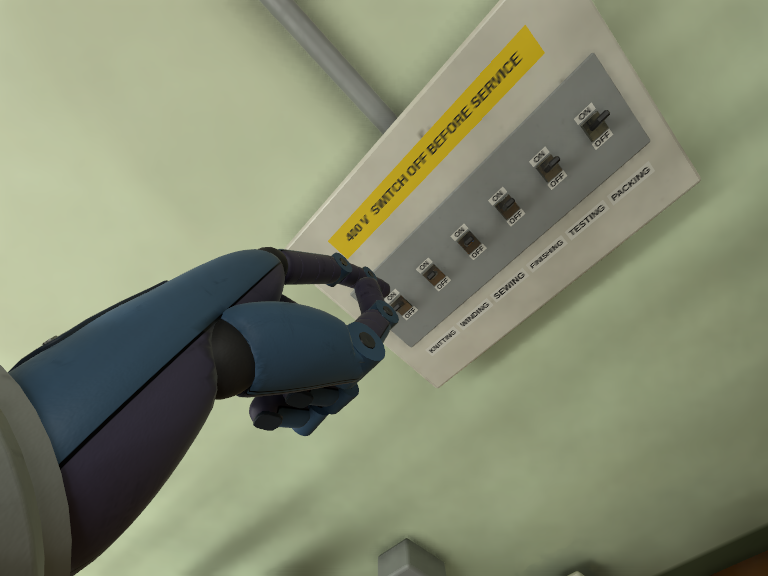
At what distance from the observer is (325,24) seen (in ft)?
1.391

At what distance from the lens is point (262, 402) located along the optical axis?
118 mm

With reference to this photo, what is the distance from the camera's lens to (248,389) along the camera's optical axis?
0.089 metres

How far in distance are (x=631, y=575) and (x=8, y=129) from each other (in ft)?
5.852

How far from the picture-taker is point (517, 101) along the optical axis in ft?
1.242

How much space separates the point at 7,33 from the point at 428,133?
2.049ft

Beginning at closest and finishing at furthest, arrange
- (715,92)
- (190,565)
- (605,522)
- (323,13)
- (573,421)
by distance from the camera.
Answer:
(323,13) < (715,92) < (573,421) < (605,522) < (190,565)

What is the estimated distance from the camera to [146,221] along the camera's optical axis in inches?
20.53

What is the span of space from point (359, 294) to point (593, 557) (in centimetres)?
120.0

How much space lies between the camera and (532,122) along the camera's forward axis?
1.254ft

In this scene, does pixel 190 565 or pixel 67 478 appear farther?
pixel 190 565

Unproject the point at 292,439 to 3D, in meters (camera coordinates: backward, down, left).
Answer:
(-0.699, 0.357, 0.215)

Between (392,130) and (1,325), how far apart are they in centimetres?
85.1

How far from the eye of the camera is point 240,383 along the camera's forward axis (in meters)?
0.080

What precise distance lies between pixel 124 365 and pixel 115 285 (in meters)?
0.683

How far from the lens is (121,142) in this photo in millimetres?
478

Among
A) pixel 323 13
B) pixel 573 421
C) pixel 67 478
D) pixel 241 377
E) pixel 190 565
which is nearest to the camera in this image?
pixel 67 478

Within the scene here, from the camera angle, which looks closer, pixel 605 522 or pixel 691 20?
pixel 691 20

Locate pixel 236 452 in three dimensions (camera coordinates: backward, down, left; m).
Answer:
(-0.713, 0.395, 0.354)

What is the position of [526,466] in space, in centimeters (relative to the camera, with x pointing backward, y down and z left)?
(-72.9, 43.8, -35.0)

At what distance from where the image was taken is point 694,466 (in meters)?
0.728

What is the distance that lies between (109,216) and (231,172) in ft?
0.778

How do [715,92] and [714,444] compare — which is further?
[714,444]
